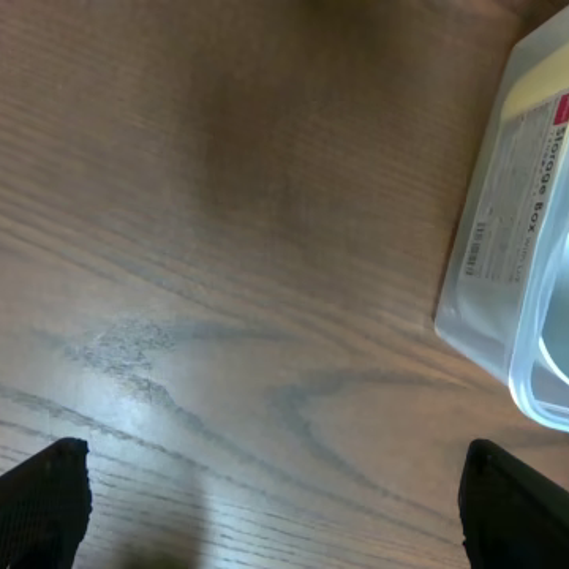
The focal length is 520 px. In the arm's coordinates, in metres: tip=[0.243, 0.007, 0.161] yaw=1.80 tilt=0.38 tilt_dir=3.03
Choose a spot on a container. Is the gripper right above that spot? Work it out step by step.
Container: at (508, 293)
Where the gripper would land: (221, 317)
Gap right in the picture: about 0.110 m
Gap up in the picture: about 0.022 m
Picture right, in the arm's axes = (cos(yaw), sin(yaw)) = (cos(1.80), sin(1.80)) = (-0.227, 0.974)
Picture up, in the arm's axes = (-sin(yaw), cos(yaw)) = (-0.974, -0.227)
Move = gap right * picture right + gap up * picture up = 0.110 * (-0.227, 0.974) + 0.022 * (-0.974, -0.227) = (-0.046, 0.102) m
Target = tip + move = (0.243, 0.007) + (-0.046, 0.102) = (0.197, 0.109) m
Length of the move = sqrt((-0.046)^2 + 0.102^2) = 0.112 m
Lined up (within 0.02 m)? 0.112 >= 0.02, so no
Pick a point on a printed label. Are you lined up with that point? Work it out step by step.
Printed label: at (533, 133)
Where the gripper would land: (221, 317)
Gap right in the picture: about 0.127 m
Gap up in the picture: about 0.087 m
Picture right, in the arm's axes = (cos(yaw), sin(yaw)) = (cos(1.80), sin(1.80)) = (-0.227, 0.974)
Picture up, in the arm's axes = (-sin(yaw), cos(yaw)) = (-0.974, -0.227)
Move = gap right * picture right + gap up * picture up = 0.127 * (-0.227, 0.974) + 0.087 * (-0.974, -0.227) = (-0.114, 0.104) m
Target = tip + move = (0.243, 0.007) + (-0.114, 0.104) = (0.129, 0.111) m
Length of the move = sqrt((-0.114)^2 + 0.104^2) = 0.154 m
Lined up (within 0.02 m)? 0.154 >= 0.02, so no
